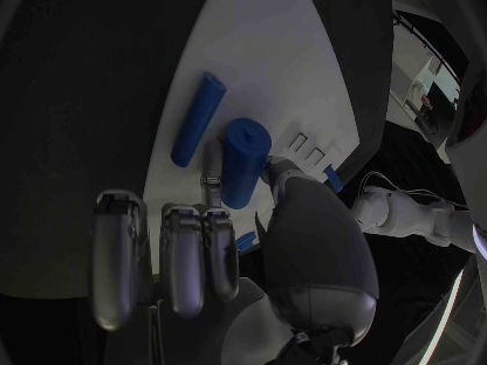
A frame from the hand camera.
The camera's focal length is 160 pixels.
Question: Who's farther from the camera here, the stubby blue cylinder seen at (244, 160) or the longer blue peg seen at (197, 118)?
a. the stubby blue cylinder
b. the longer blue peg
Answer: a. the stubby blue cylinder

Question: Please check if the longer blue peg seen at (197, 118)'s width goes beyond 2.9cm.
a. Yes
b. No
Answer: b. No

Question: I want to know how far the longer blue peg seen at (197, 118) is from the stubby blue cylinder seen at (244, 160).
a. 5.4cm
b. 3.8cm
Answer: b. 3.8cm

